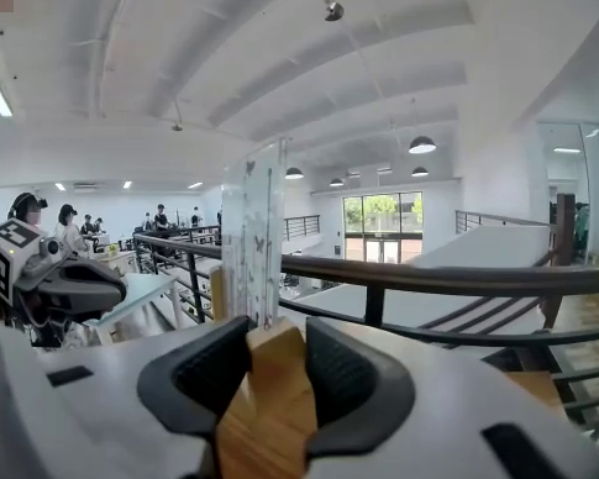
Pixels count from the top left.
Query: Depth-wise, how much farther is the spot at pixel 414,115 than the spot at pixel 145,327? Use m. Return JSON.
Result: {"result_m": 2.11}
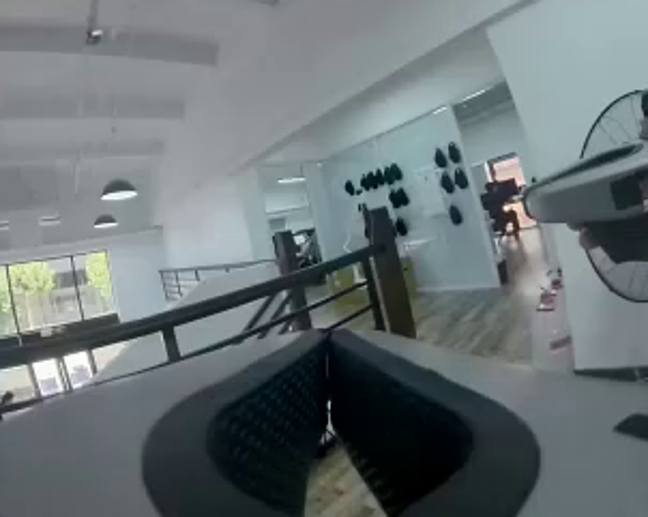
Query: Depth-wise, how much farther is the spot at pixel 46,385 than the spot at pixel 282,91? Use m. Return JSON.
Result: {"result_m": 3.45}
